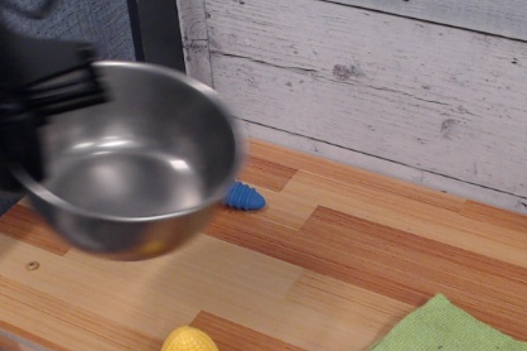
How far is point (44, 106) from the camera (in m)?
0.35
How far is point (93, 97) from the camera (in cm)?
36.0
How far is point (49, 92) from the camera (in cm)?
35.4
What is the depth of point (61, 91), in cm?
35.5
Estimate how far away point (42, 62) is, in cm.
33.9
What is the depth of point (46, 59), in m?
0.34
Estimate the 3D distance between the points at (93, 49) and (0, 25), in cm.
4.2
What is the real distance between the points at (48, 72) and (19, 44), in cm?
2.3
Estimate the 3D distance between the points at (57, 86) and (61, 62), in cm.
1.9
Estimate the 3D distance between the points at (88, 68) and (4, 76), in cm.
3.9
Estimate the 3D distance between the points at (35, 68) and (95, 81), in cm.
2.8
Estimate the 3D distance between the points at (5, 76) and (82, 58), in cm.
3.4
